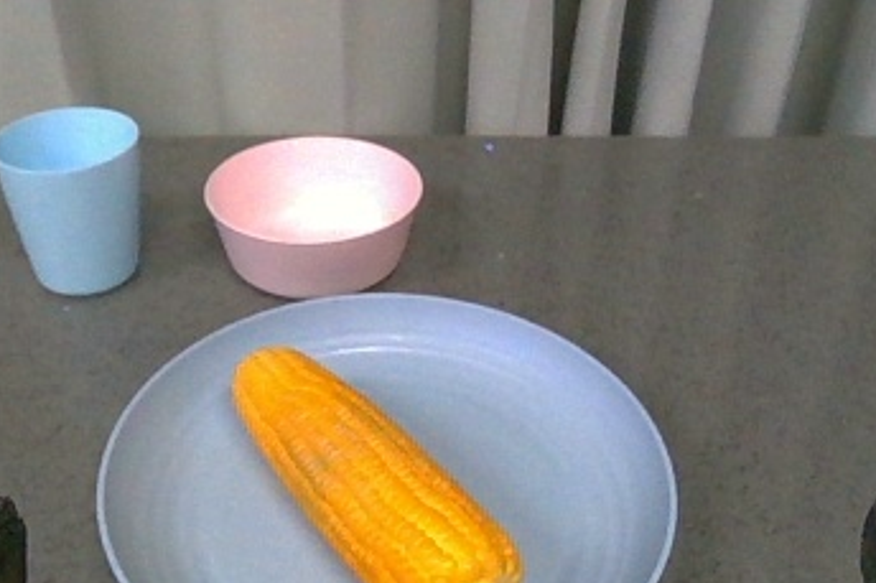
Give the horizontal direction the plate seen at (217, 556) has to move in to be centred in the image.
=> Right
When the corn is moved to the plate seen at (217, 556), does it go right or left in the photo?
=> Left
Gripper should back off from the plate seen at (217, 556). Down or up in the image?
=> Up
